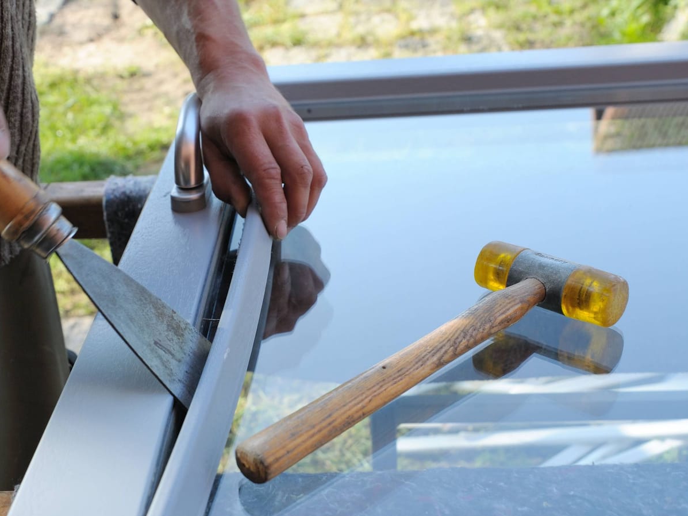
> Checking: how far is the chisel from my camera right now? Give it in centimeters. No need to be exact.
68 centimeters
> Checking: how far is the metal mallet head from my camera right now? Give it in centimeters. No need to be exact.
78 centimeters
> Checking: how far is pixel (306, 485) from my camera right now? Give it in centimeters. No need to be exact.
64 centimeters
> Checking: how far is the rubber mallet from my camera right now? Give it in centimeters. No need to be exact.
72 centimeters
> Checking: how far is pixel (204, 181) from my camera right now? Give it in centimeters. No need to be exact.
88 centimeters
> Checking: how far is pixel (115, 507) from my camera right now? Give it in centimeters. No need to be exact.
57 centimeters
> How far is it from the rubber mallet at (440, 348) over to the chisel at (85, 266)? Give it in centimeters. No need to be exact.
21 centimeters
